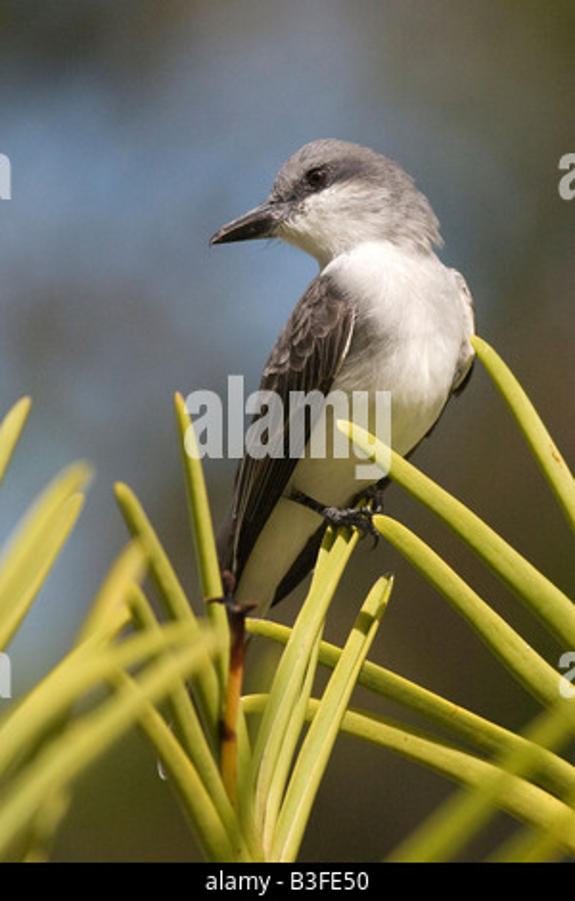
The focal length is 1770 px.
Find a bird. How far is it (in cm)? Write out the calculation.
Location: (342, 349)
Endpoints: (265, 614), (388, 161)
Size in pixels = sqrt((388 - 265)^2 + (614 - 161)^2) = 469 px
Real size: about 17.2 cm
Distance = focal length * real size / size in pixels = 1770 * 17.2 / 469 = 64.9 cm
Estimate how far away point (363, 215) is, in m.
0.68
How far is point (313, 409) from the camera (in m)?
0.63
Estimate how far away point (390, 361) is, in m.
0.61
